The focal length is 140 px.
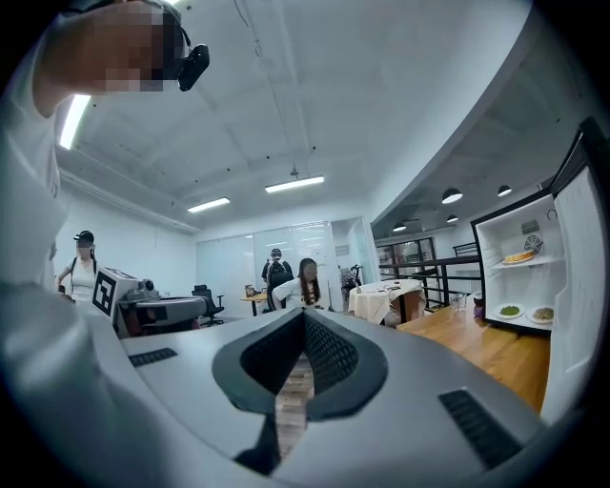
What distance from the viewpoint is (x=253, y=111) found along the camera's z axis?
1.859m

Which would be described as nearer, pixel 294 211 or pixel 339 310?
pixel 339 310

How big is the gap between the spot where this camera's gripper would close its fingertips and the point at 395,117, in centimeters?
276.8

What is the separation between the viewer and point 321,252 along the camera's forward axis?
3499 millimetres

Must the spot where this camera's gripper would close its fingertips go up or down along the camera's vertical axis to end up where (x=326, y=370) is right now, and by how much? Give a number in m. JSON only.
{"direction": "down", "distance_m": 0.027}

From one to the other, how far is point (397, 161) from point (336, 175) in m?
1.941

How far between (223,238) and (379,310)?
13.754 ft

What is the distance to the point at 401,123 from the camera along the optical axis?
1.495 meters

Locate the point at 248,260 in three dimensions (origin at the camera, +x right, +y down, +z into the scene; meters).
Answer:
(-1.543, 0.554, 3.672)

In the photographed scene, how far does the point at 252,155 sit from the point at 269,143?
50.7 cm

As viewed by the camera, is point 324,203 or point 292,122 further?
point 324,203

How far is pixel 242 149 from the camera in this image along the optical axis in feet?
8.462

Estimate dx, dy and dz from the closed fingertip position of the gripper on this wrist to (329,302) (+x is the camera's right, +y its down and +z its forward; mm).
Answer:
(553, 1420, 3091)

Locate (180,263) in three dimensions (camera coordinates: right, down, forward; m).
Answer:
(-3.798, 0.715, 3.524)

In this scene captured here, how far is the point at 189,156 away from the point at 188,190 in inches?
52.14

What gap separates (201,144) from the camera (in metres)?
2.220

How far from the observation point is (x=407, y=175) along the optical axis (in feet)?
5.753

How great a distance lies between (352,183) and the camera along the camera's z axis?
372.7cm

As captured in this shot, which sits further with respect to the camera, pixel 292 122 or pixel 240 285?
pixel 240 285

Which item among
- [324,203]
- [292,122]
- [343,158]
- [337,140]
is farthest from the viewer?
[324,203]

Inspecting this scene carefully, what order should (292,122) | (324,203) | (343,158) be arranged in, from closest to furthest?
(292,122) → (343,158) → (324,203)

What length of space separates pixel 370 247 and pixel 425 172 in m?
2.155

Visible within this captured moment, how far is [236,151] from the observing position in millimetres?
2597

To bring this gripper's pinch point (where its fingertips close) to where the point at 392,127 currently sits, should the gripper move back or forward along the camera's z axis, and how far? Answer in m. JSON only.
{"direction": "forward", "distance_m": 1.630}

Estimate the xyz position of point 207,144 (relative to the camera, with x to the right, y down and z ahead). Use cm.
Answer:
(-200.1, -194.0, 226.2)

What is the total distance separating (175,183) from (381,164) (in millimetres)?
5072

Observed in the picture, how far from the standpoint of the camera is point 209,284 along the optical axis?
3.663 meters
